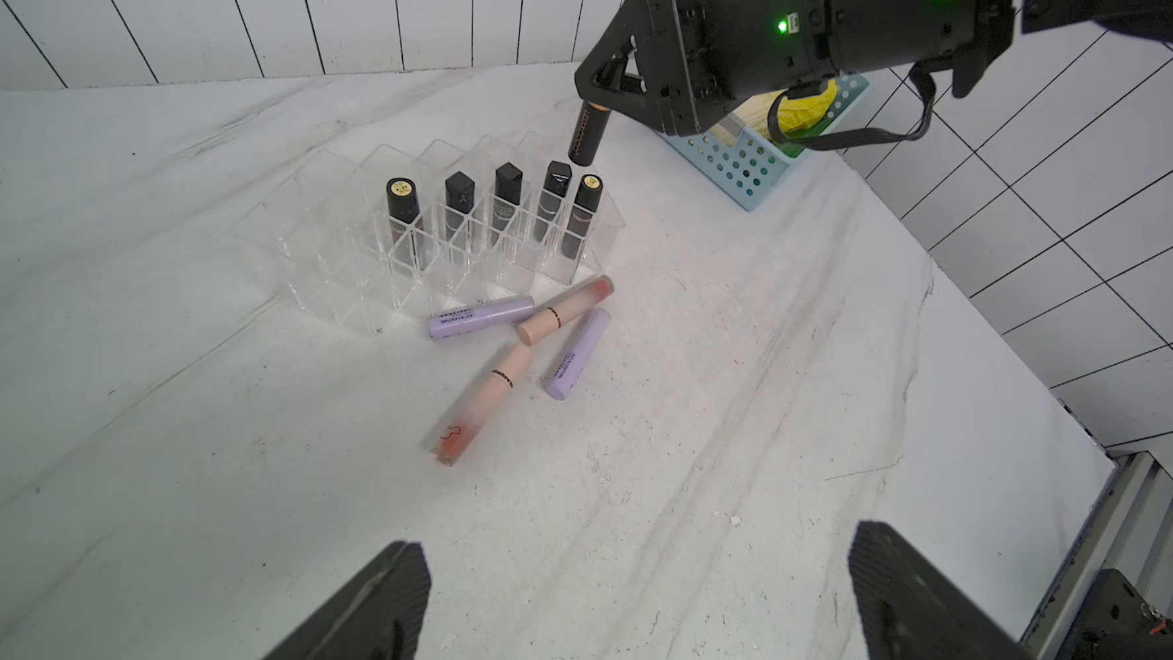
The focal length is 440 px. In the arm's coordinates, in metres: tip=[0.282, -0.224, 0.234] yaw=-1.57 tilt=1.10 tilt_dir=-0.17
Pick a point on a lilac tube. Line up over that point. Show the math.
Lilac tube: at (558, 385)
Spot straight below the gripper: (502, 603)
Offset right in the image ≈ 0.023 m
Offset up in the image ≈ 0.126 m
Image right, in the arm's axes = (cos(yaw), sin(yaw)) = (cos(-1.57), sin(-1.57)) = (0.001, -1.000)
Image up, in the arm's axes = (-sin(yaw), cos(yaw)) = (1.000, 0.001)
Move = offset right * image right + offset up * image up = 0.023 * (0.001, -1.000) + 0.126 * (1.000, 0.001) = (0.126, -0.023) m
Target = tip + move = (0.282, -0.224) + (0.126, -0.023) = (0.408, -0.247) m
Length of the move = sqrt(0.126^2 + (-0.023)^2) = 0.128 m
Already lined up (within 0.02 m)? 0.128 >= 0.02, so no
